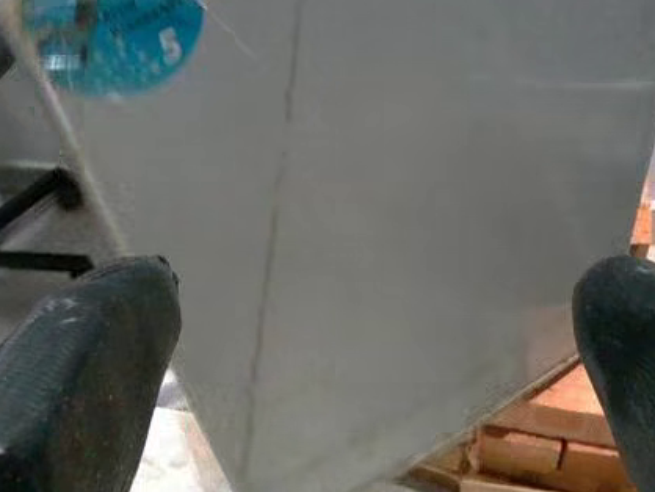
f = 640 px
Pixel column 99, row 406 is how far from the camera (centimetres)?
7.0 cm
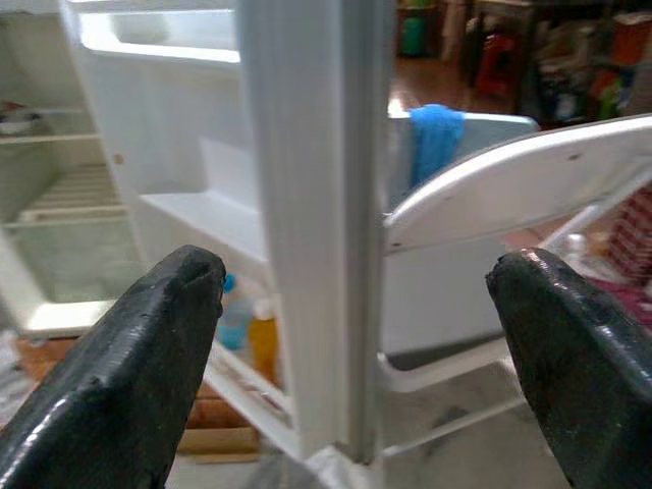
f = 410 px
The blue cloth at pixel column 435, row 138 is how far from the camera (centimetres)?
79.4 cm
